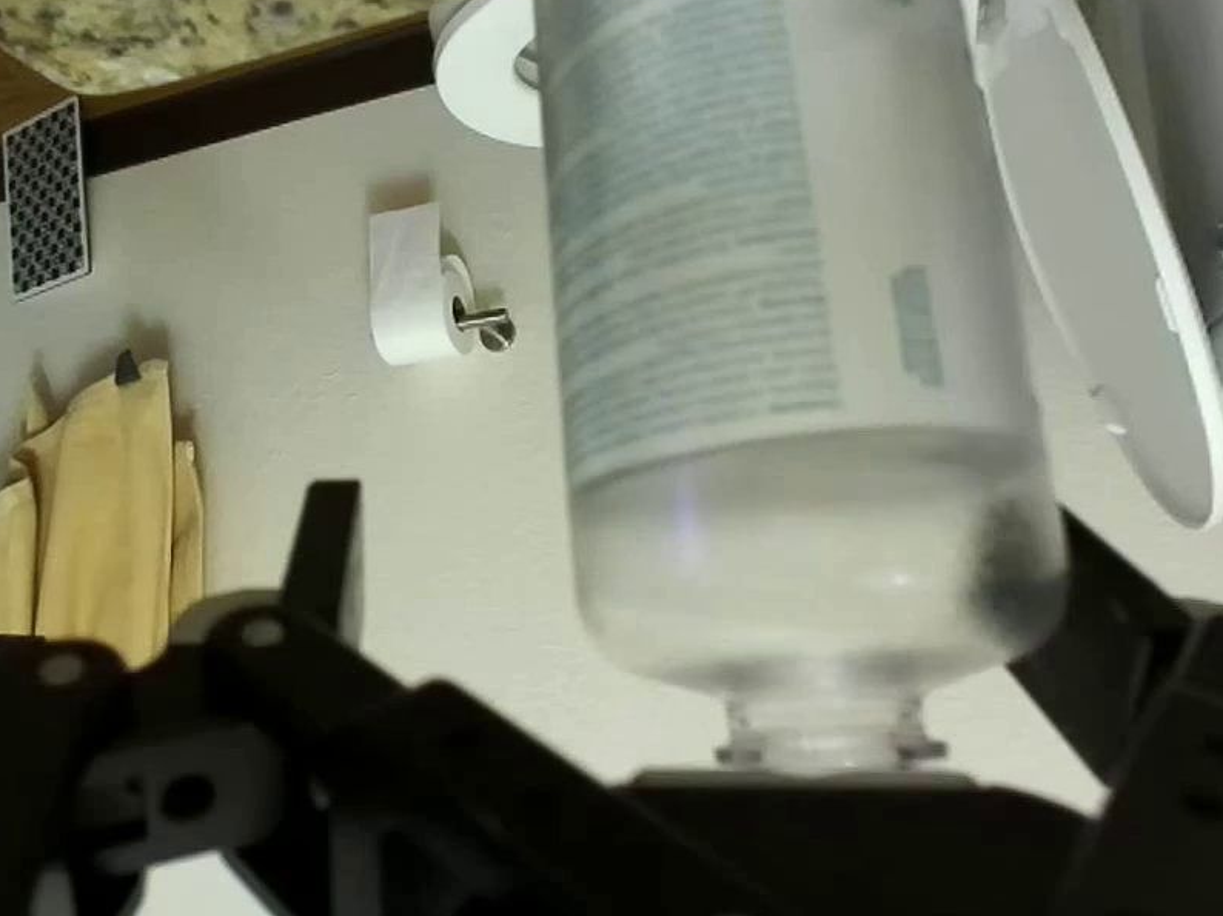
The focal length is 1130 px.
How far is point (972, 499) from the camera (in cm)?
12.4
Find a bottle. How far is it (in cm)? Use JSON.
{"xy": [823, 553], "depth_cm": 12.3}
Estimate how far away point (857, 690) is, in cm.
12.7
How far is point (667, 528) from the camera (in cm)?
13.0
